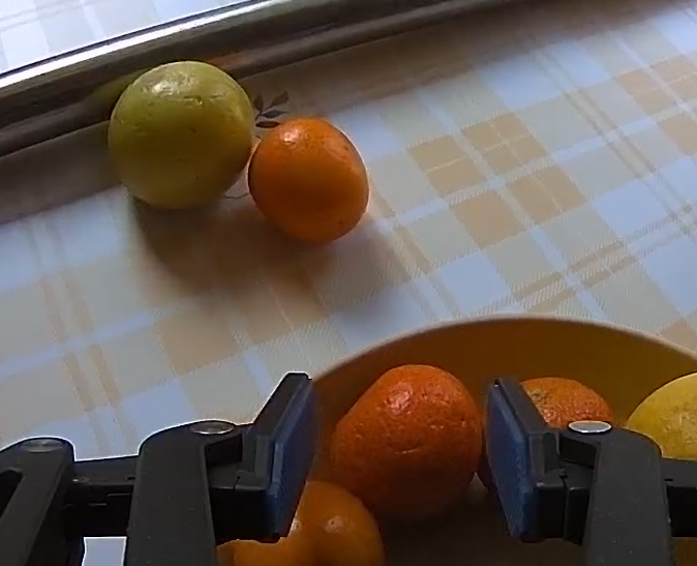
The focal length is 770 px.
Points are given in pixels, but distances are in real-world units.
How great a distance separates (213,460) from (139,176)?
143mm

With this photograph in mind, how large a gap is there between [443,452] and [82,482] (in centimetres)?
9.9

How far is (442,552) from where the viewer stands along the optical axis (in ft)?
0.628

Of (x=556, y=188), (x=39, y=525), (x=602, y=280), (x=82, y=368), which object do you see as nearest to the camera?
(x=39, y=525)

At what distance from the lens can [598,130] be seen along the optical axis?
285mm

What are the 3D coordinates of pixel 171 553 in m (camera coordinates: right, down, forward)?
(-0.018, 0.028, 0.075)

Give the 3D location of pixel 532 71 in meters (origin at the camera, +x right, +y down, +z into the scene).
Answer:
(0.074, -0.085, 0.299)

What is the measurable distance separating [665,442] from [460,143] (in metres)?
0.143

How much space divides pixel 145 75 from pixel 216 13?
48 mm

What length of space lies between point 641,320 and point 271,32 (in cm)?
16.3

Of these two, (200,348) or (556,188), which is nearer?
(200,348)

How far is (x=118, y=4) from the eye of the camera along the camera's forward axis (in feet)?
0.990

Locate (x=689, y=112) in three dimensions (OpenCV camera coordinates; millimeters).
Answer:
(143, -70, 297)

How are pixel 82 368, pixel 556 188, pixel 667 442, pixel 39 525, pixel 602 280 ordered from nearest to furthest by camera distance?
1. pixel 39 525
2. pixel 667 442
3. pixel 82 368
4. pixel 602 280
5. pixel 556 188

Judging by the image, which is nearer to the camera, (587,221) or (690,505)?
(690,505)

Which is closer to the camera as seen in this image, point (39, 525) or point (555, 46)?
point (39, 525)

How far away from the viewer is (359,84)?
0.286m

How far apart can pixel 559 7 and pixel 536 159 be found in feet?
0.323

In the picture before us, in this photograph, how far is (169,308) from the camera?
227mm

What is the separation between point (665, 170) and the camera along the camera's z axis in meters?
0.277

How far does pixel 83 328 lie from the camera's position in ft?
0.722

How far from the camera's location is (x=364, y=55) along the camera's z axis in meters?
0.295

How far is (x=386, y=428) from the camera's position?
0.173 meters
